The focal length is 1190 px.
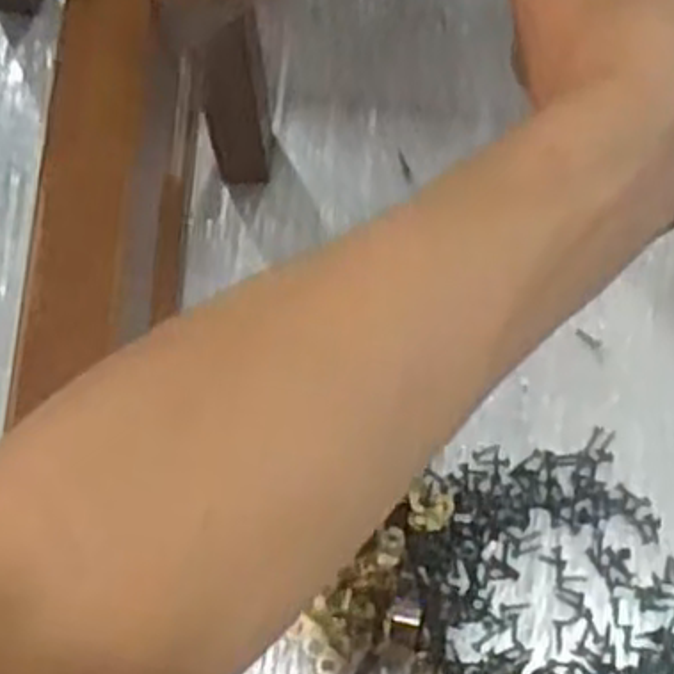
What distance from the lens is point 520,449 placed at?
750 mm

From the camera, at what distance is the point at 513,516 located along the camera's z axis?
0.734m

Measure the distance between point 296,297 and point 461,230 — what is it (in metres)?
0.051

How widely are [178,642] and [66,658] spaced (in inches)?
1.15

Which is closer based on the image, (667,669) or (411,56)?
(667,669)

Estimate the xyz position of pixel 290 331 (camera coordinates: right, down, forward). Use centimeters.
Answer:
(-1.1, -0.1, 28.1)

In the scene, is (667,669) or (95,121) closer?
(95,121)

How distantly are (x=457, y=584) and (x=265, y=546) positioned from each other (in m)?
0.464

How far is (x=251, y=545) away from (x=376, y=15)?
0.674m

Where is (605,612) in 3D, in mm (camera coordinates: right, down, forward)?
(165, 169, 711)

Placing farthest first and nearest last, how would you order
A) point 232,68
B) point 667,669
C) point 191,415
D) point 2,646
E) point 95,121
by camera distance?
point 232,68 → point 667,669 → point 95,121 → point 191,415 → point 2,646

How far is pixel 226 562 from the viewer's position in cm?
26.7

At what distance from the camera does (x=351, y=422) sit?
28.5cm

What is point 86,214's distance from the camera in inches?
13.87

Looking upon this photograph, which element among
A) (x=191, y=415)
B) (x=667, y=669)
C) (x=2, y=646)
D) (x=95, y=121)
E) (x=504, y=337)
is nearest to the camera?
(x=2, y=646)

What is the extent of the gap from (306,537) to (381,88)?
2.027 feet

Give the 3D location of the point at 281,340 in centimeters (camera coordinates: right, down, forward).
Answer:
(-1.3, 0.1, 28.0)

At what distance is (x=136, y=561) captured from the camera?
9.85 inches

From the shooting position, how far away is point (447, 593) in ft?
2.343

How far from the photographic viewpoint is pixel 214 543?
264 mm

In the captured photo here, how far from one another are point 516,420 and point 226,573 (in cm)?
50.8

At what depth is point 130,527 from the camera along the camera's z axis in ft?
0.822

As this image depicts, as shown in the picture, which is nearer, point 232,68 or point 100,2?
point 100,2
